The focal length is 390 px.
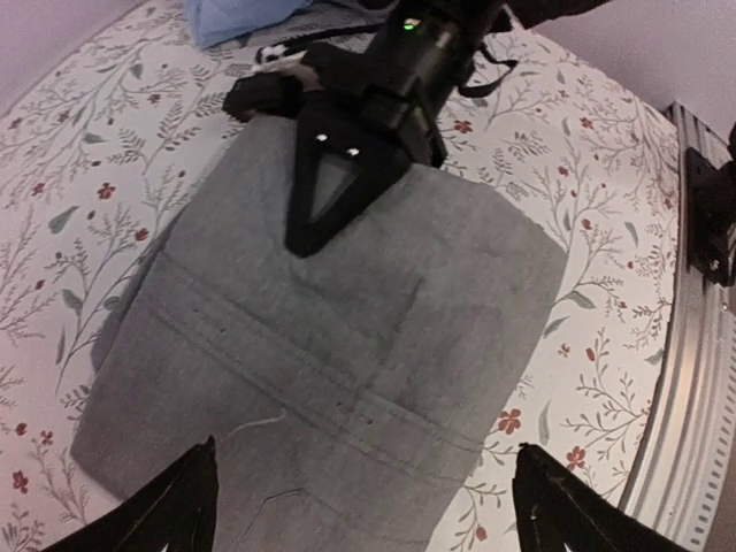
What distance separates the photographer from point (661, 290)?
0.29 meters

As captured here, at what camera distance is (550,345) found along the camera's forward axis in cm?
26.1

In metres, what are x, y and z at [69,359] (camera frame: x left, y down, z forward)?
(0.205, 0.062, 0.215)

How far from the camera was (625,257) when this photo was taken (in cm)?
30.2

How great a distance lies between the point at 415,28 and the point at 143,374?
243 mm

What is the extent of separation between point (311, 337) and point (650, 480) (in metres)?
0.29

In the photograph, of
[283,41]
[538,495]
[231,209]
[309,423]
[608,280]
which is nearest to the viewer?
[538,495]

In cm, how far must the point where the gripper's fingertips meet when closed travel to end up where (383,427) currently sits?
10.2

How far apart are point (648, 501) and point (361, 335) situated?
0.892 feet

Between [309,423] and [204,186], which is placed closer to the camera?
[309,423]

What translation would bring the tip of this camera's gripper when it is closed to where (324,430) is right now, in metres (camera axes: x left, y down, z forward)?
(0.021, 0.031, 0.097)

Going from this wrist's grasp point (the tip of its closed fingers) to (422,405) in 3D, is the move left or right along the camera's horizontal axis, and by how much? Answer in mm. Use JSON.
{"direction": "right", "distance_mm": 30}

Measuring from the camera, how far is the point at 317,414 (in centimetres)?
19.3

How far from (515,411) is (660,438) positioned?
5.83 inches

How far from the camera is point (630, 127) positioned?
38.3 cm

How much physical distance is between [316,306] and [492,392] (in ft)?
0.35

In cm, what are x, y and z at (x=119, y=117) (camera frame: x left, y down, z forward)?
(23.0, -14.3, 29.9)

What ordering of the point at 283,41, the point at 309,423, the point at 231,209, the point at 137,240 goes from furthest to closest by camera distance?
1. the point at 283,41
2. the point at 137,240
3. the point at 231,209
4. the point at 309,423

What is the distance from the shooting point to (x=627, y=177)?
34.4cm

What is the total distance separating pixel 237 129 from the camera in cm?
30.4

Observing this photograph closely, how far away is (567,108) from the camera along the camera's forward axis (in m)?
0.37

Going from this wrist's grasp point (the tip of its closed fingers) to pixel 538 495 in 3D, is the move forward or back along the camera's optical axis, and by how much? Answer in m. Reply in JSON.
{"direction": "back", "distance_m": 0.017}

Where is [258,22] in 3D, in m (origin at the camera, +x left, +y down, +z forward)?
(0.106, -0.247, 0.327)

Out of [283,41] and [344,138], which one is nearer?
[344,138]

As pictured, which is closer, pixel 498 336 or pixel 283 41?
pixel 498 336

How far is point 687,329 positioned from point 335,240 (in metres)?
0.34

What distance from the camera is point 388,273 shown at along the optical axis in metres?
0.20
